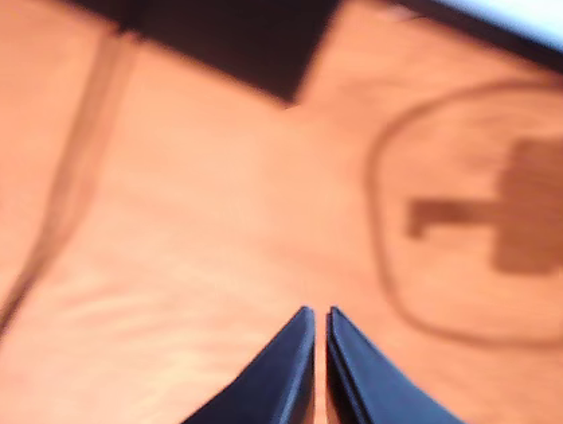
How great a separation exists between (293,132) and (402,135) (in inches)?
2.38

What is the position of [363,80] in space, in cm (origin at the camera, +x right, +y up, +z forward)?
(4.6, 7.4, 33.8)

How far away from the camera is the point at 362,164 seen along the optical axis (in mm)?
335

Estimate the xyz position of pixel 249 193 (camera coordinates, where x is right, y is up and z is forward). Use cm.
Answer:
(-1.8, 1.1, 34.1)

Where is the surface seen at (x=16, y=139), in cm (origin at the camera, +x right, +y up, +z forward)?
(-15.2, 4.2, 36.0)

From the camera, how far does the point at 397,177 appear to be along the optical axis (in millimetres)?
332

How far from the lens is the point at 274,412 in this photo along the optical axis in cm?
8.8

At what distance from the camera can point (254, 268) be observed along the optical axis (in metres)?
0.338

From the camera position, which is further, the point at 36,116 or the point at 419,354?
the point at 36,116

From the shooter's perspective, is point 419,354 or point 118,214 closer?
point 419,354

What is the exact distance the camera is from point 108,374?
1.126 feet

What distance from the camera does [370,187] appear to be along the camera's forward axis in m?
0.333

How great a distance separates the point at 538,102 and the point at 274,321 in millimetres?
186

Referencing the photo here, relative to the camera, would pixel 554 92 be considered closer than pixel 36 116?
Yes

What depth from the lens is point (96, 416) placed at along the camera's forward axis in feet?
1.123

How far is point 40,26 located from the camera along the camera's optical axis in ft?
1.192

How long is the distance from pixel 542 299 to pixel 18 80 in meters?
0.318

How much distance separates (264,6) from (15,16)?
0.148m

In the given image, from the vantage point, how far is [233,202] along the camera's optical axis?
1.122ft

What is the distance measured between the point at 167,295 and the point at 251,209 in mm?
67
